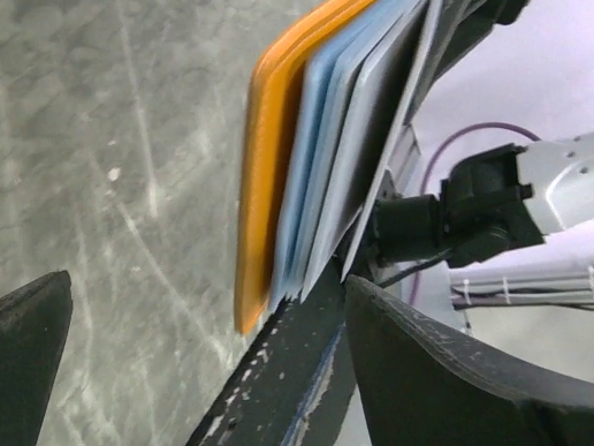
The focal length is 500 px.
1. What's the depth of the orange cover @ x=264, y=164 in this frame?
That's 11.2 cm.
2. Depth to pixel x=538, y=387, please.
Estimated at 7.3 cm.
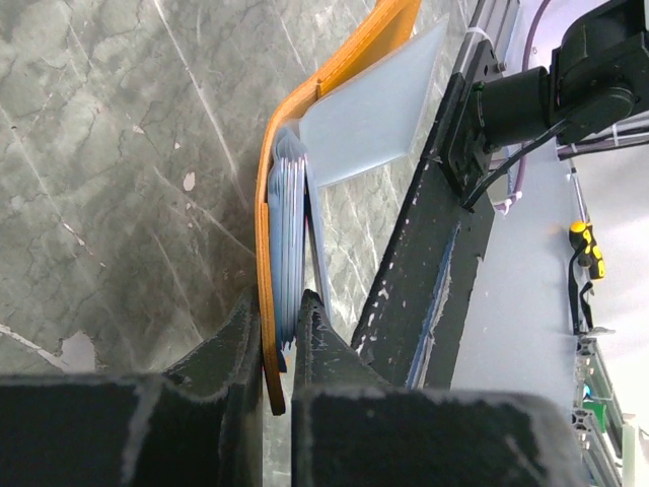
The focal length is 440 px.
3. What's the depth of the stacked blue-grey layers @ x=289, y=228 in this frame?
That's 12.5 cm.
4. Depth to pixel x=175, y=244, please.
Estimated at 17.5 cm.
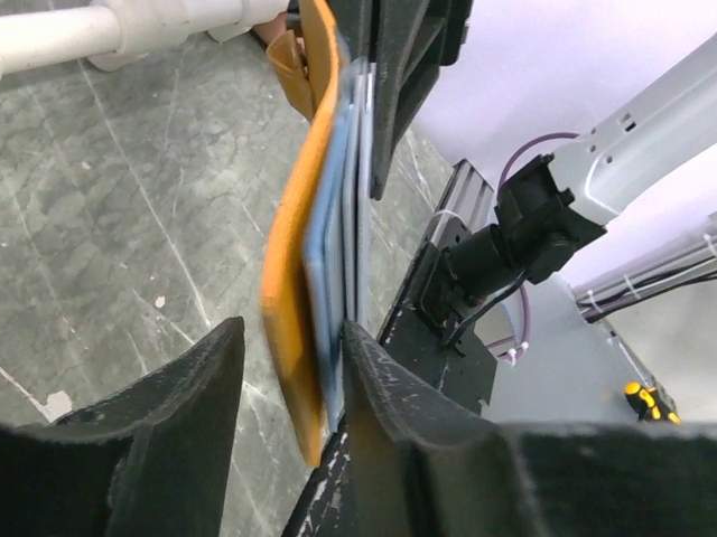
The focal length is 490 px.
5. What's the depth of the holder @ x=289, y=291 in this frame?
That's 9.8 cm.
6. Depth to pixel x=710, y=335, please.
Estimated at 97.0 cm.
